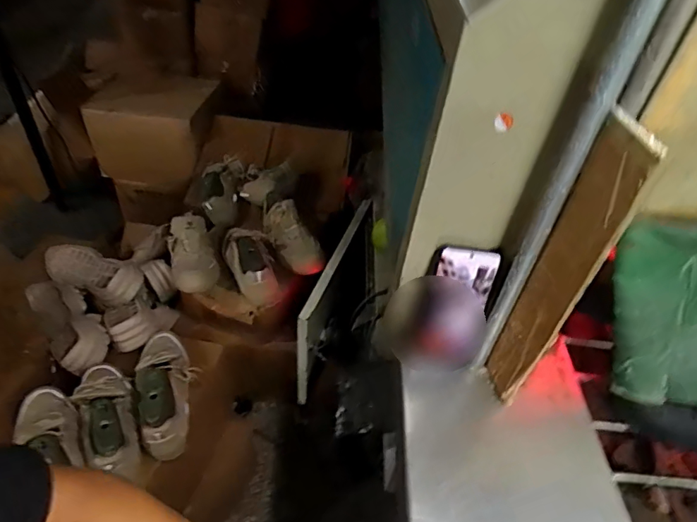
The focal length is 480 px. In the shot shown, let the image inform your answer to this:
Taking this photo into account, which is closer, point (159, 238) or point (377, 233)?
point (377, 233)

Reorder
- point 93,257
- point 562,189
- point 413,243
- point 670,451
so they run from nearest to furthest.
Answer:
point 562,189
point 413,243
point 670,451
point 93,257

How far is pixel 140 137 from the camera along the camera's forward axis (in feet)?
4.682

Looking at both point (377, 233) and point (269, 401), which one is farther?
point (269, 401)

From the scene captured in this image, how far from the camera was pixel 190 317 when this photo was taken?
46.86 inches

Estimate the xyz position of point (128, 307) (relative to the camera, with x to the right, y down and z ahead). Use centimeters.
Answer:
(-49.6, 10.4, 108.1)

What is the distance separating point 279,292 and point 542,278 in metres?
0.663

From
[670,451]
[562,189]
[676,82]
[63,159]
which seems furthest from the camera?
[63,159]

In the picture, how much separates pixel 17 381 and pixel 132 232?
0.579m

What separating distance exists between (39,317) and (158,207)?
2.074ft

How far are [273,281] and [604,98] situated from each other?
758 mm

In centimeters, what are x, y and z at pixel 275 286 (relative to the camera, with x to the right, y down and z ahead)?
(-16.0, 5.5, 104.6)

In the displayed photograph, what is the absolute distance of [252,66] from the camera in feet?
5.329

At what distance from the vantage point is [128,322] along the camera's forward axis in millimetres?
1000

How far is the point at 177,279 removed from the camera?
3.283ft

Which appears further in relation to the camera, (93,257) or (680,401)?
(93,257)

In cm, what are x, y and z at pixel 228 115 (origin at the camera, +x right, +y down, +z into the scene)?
(-37.5, -45.6, 149.9)

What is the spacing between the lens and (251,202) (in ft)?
4.104

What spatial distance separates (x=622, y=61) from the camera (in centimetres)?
38.1

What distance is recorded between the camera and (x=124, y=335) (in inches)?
39.23

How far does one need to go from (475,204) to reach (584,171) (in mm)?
121

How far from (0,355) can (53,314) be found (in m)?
0.205

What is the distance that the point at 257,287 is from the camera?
100.9 centimetres
